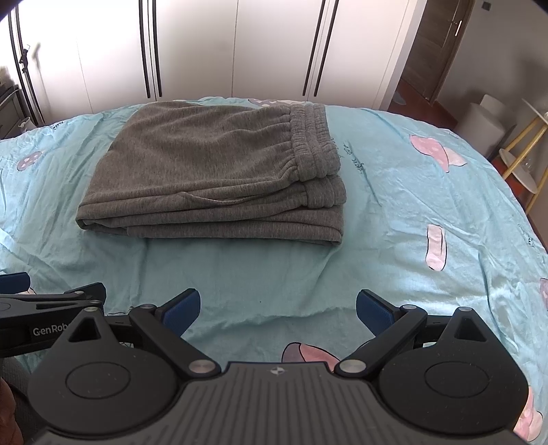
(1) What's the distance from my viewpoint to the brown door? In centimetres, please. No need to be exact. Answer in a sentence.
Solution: The depth is 168cm.
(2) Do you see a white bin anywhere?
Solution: yes
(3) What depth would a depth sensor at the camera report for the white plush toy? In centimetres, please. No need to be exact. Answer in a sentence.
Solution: I can't answer that: there isn't a white plush toy in the photo.
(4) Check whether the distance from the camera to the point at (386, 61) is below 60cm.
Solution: no
